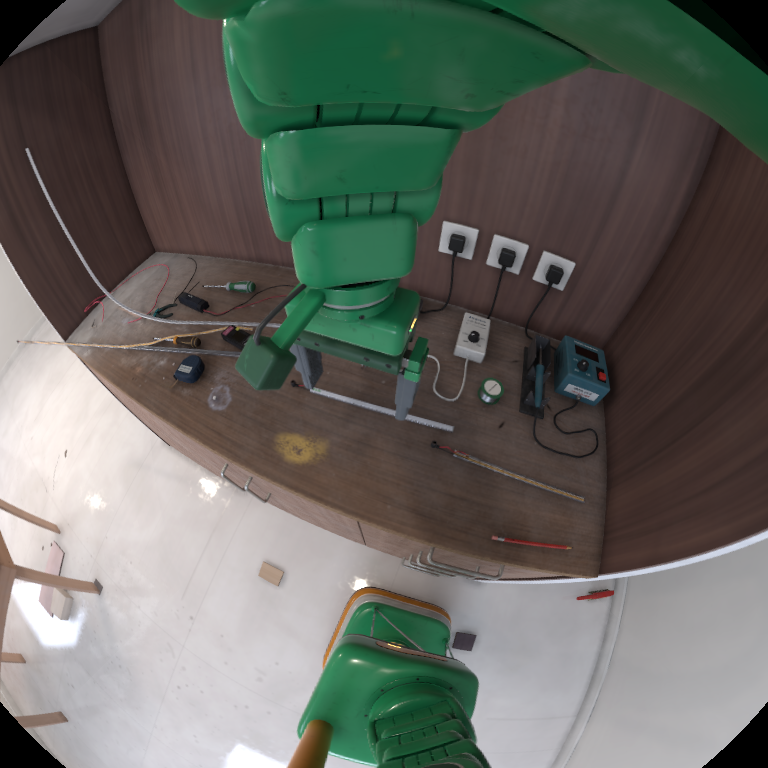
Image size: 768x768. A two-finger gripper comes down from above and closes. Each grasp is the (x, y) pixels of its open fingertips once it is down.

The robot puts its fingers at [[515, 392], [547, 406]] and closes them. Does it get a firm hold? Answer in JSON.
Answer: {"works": false, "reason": "off_balance"}

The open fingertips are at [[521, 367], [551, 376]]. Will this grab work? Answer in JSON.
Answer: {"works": true}

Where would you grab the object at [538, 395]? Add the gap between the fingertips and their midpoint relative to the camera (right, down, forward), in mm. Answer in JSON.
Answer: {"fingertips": [[519, 373], [552, 386]], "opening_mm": 89, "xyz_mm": [351, -10, 634]}

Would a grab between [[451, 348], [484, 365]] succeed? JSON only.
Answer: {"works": false, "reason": "slips"}

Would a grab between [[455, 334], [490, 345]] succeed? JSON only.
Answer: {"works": true}

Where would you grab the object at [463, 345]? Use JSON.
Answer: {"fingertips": [[453, 339], [489, 350]]}

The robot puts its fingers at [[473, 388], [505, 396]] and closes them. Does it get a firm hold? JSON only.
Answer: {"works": true}

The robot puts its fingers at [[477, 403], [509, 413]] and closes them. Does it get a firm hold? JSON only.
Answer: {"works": false, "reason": "slips"}

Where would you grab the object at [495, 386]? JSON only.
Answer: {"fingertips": [[475, 385], [503, 401]]}

